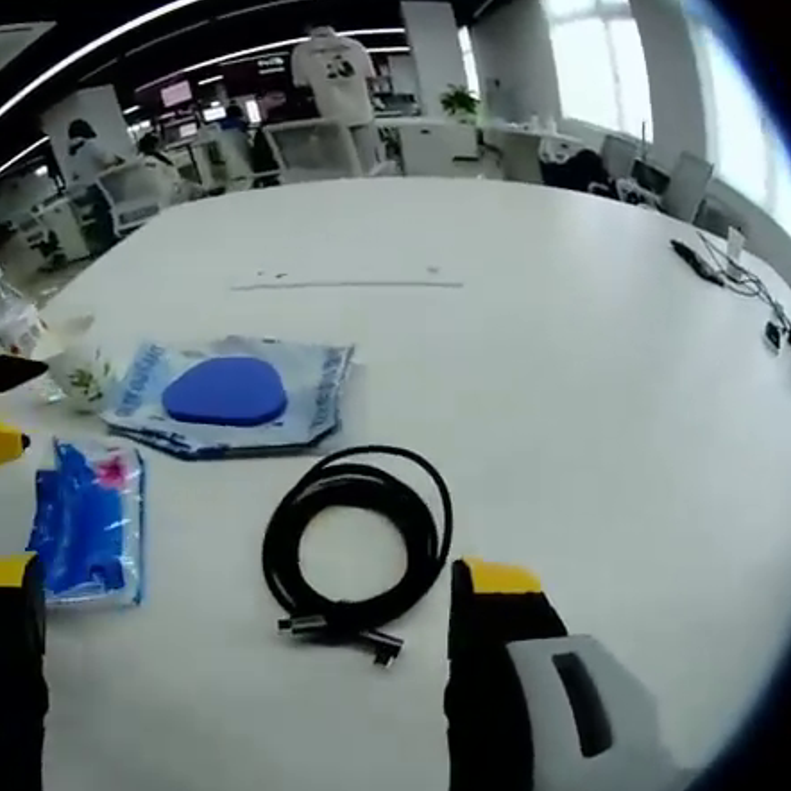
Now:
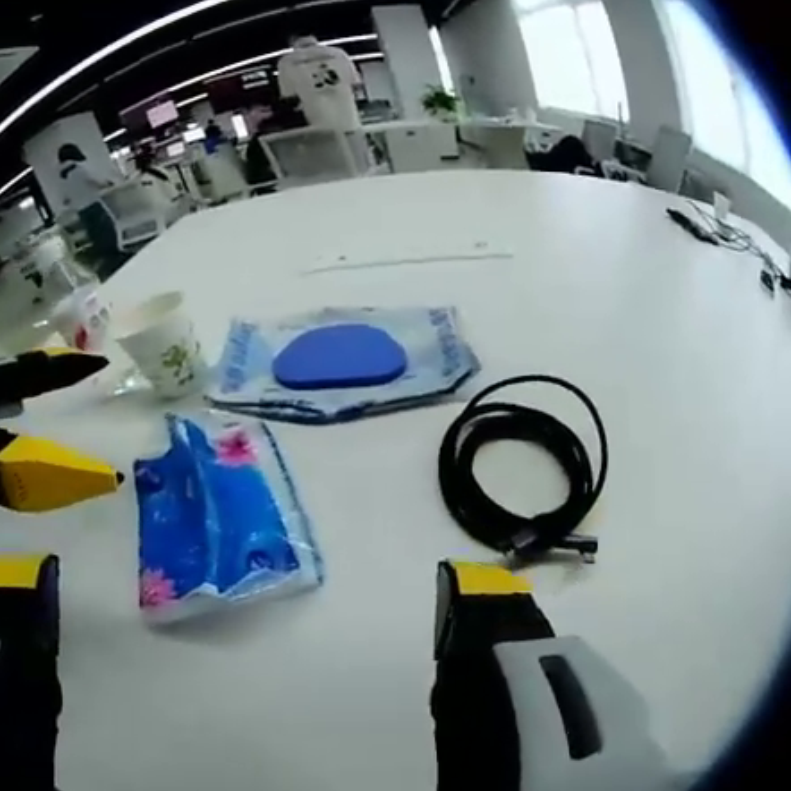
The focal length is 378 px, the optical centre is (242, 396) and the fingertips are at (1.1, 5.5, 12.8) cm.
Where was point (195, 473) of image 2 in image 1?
[61, 493]
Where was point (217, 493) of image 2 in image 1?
[79, 511]
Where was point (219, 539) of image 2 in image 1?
[66, 550]
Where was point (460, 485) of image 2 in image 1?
[282, 550]
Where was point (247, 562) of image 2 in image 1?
[90, 574]
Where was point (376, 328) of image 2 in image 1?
[268, 364]
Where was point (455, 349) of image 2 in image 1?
[327, 402]
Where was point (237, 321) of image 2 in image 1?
[146, 343]
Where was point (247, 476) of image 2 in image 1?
[111, 500]
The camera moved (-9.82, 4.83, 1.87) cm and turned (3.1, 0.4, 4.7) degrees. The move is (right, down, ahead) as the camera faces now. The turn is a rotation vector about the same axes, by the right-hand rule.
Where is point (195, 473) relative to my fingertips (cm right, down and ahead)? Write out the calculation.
Match in image 1: (61, 493)
Lens distortion: too large to triangulate
Estimated depth: about 22.9 cm
Right of the camera = (x - centre x) * depth / focal length = (195 - 242) * 22.9 / 378 = -2.8 cm
Down from the camera = (y - centre y) * depth / focal length = (473 - 396) * 22.9 / 378 = 4.7 cm
Offset = (right, down, depth) - fingertips = (-2.8, 4.7, 22.9) - (1.1, 5.5, 12.8) = (-3.9, -0.8, 10.1) cm
Would closing now pinch that exact spot? no
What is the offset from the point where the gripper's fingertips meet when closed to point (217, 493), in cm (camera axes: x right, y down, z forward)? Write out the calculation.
Match in image 1: (79, 511)
Lens distortion: too large to triangulate
Estimated depth: about 21.8 cm
Right of the camera = (x - centre x) * depth / focal length = (217 - 242) * 21.8 / 378 = -1.4 cm
Down from the camera = (y - centre y) * depth / focal length = (493 - 396) * 21.8 / 378 = 5.6 cm
Offset = (right, down, depth) - fingertips = (-1.4, 5.6, 21.8) - (1.1, 5.5, 12.8) = (-2.5, 0.1, 9.0) cm
Would closing now pinch that exact spot? no
